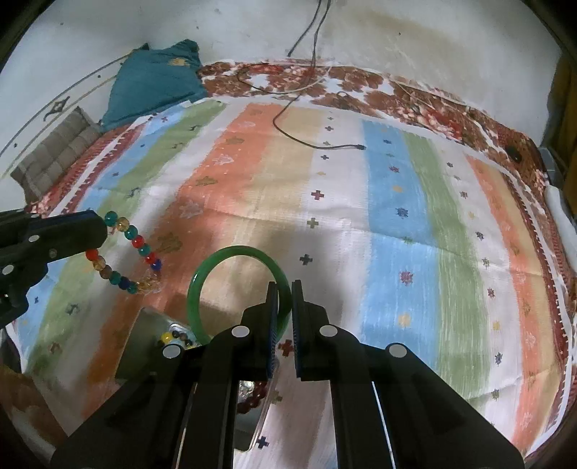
1. Give me the depth of the spot at (453, 247). I need it in cm. Round it. Leave out the unit.
29
2. Give me the depth of the spot at (307, 198). I need it in cm. Round it. Leave out the unit.
34
3. Give me the depth of the spot at (250, 146). I need it in cm. Round it. Leave out the unit.
42
4. Give me the depth of the spot at (258, 239). I need it in cm. Round it. Leave out the unit.
30
5. Give me the depth of the spot at (243, 338). I need it in cm. Round it. Leave out the unit.
7
6. Give me the depth of the spot at (442, 262). I need it in cm. Round it. Leave out the unit.
28
7. Quick check: how far is the spot at (250, 146) from the spot at (453, 247) (cm)? Round it. Leave out the unit.
42
8. depth from camera for the spot at (319, 337)
I need it in cm. Round it. Leave out the unit.
7
